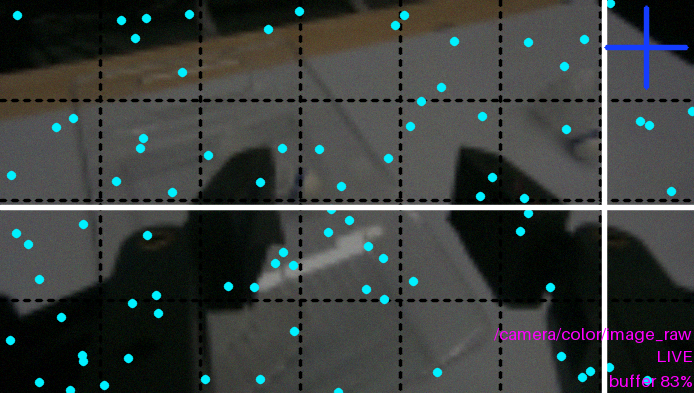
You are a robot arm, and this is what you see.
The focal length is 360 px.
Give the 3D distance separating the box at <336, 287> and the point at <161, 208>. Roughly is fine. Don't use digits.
One hundred forty-seven millimetres.
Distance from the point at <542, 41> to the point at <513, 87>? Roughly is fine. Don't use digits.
One hundred twenty-one millimetres.
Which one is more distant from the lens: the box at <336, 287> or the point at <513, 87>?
The point at <513, 87>.
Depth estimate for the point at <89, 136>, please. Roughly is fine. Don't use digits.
Two hundred twenty-five millimetres.
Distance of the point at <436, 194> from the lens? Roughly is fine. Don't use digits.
Three hundred seven millimetres.
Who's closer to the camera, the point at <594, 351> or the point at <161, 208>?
The point at <594, 351>.
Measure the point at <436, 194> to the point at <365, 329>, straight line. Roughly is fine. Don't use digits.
One hundred thirty-two millimetres.
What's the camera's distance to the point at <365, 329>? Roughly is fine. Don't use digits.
Two hundred thirty-six millimetres.
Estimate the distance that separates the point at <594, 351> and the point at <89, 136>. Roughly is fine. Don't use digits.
Two hundred seventy-three millimetres.
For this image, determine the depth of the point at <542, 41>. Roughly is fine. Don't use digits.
Four hundred sixty-four millimetres.
